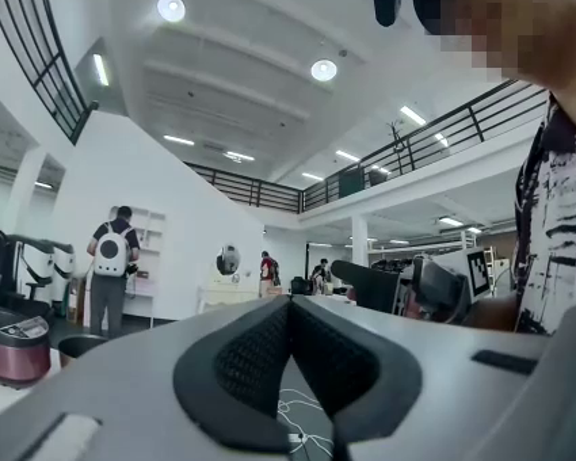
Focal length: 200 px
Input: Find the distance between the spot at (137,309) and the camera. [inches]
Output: 116.6 inches
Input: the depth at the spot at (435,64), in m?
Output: 3.440 meters
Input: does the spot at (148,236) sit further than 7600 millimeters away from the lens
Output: no
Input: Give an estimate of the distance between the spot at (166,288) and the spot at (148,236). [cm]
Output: 94.3 centimeters
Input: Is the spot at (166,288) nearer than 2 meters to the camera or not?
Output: no
